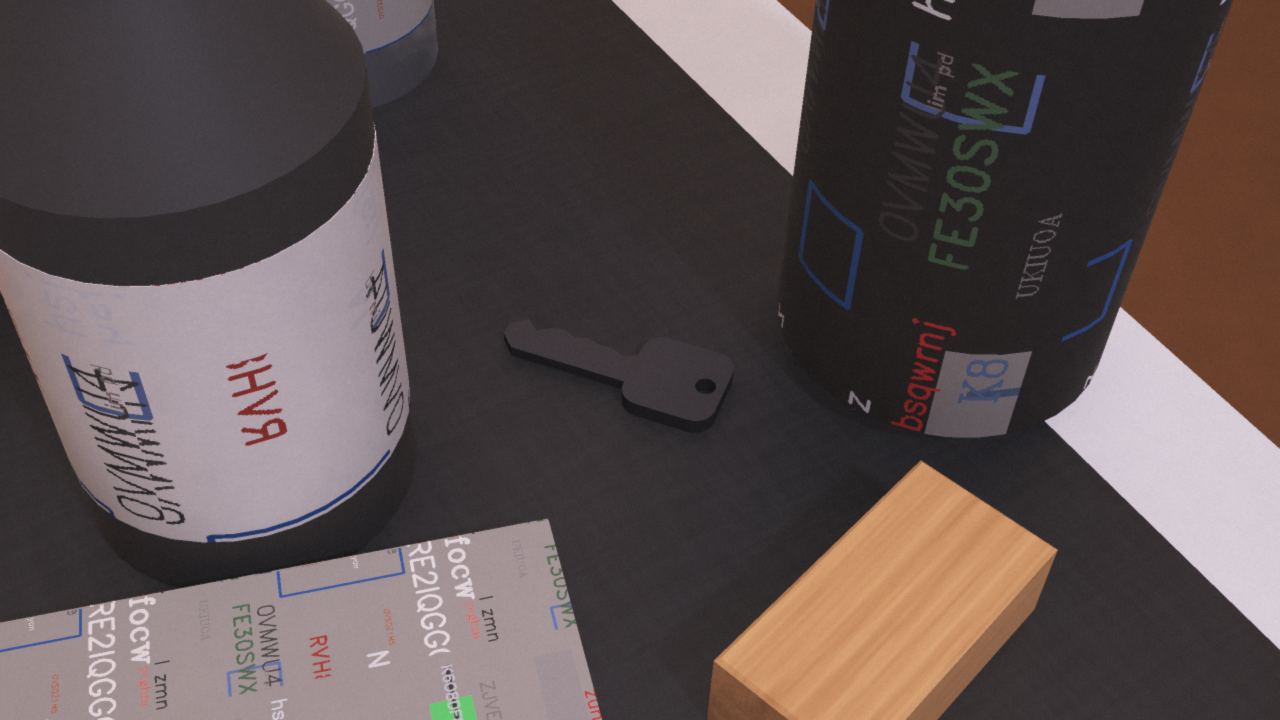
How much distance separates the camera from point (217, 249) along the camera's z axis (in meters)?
0.19

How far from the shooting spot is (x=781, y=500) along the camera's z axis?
0.26 m

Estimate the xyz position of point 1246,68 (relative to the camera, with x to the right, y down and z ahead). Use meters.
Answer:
(0.655, -0.315, 1.587)

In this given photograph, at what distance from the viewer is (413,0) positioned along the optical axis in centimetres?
33.0

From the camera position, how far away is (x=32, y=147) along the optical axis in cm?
18.5

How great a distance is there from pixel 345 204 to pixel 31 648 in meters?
0.09

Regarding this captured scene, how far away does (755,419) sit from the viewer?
27.7 centimetres

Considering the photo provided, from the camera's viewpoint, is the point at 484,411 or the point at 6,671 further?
the point at 484,411

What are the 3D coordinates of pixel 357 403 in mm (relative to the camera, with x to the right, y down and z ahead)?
(-45, 7, 232)

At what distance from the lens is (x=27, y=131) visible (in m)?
0.18

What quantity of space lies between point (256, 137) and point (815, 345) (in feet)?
0.39

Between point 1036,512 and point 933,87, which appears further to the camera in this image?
point 1036,512

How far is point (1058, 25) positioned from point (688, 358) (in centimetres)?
10.4

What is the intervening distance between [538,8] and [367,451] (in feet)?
0.54

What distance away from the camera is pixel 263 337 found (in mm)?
208

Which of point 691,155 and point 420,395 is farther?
point 691,155

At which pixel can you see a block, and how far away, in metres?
(888, 613), 0.226 metres

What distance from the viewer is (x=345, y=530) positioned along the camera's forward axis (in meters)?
0.25
